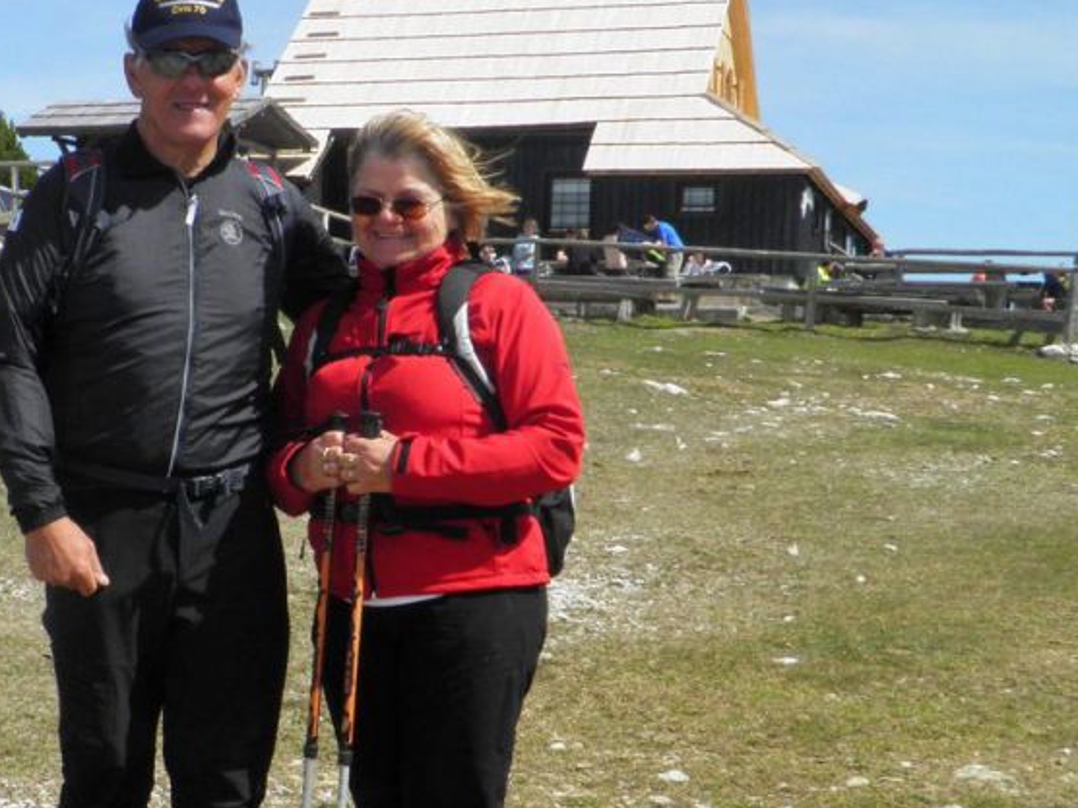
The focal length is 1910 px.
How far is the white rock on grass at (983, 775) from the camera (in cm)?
698.4
